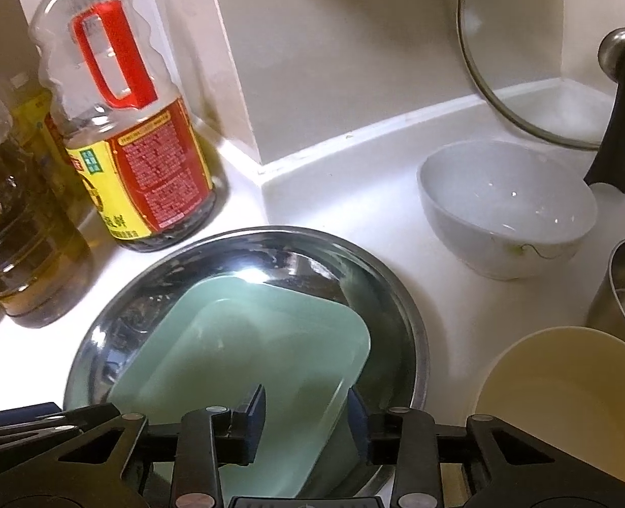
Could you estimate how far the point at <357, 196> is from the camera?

13 in.

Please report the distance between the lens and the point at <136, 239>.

13 in.

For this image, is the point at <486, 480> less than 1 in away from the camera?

No.

